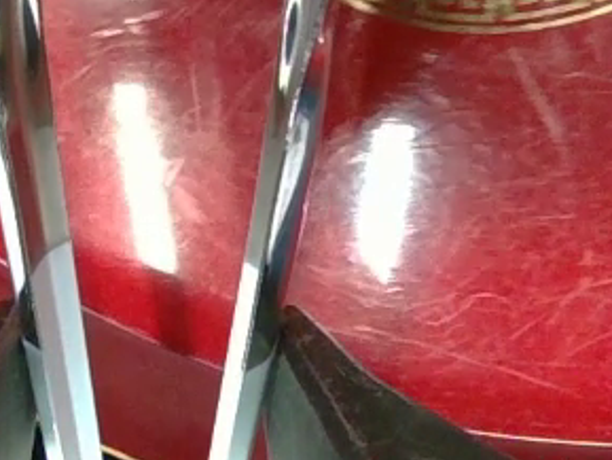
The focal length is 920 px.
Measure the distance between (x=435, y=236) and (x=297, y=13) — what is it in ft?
0.188

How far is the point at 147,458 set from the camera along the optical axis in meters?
0.198

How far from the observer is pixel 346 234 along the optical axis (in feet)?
0.551

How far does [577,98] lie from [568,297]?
0.148 feet

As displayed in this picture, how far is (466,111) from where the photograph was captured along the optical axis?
0.462 ft

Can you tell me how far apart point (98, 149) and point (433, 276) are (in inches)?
2.57

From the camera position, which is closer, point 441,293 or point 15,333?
point 15,333

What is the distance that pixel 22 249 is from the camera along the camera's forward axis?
0.120 metres

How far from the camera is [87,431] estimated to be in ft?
0.470

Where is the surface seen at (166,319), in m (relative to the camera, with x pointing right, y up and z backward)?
(-0.031, -0.020, -0.200)

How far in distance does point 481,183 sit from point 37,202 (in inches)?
2.86

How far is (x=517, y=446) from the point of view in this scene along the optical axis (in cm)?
20.2

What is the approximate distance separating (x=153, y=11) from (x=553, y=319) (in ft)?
0.296

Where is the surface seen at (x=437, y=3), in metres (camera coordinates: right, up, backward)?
(0.017, 0.031, -0.127)

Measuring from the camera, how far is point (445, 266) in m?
0.169

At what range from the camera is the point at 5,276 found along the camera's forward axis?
0.643 ft

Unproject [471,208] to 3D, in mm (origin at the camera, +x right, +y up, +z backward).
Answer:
(26, 4, -157)

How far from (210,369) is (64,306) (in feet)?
0.272

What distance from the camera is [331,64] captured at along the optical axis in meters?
0.139
